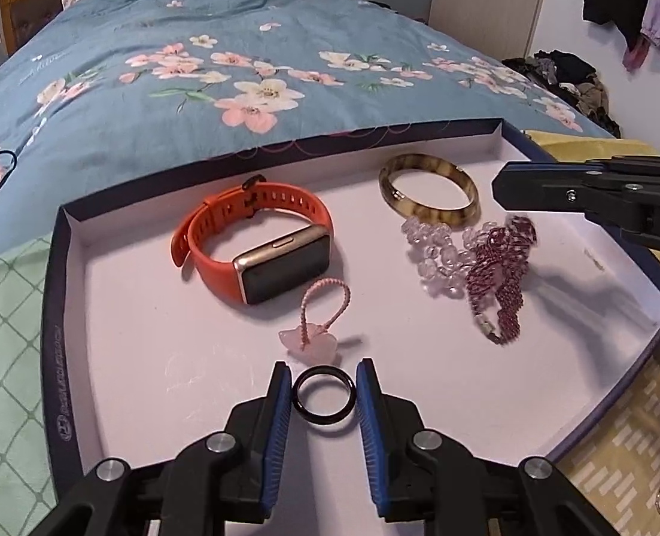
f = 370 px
- Given the spot at (329, 264) and the spot at (244, 61), return the one closer to the camera.
- the spot at (329, 264)
- Estimate the real-world distance between the spot at (107, 73) and the spot at (329, 264).
- approx. 55.7 cm
- I want to know how far the spot at (563, 264) is from the camera.
- approx. 18.8 cm
- Depth of the spot at (145, 401) from the viewer?
- approx. 12.0 cm
- Check which of the spot at (107, 73) and the spot at (372, 195) is farther from the camera.
- the spot at (107, 73)
- Tell me the distance from the viewpoint to the spot at (399, 29).
- approx. 90.0 cm
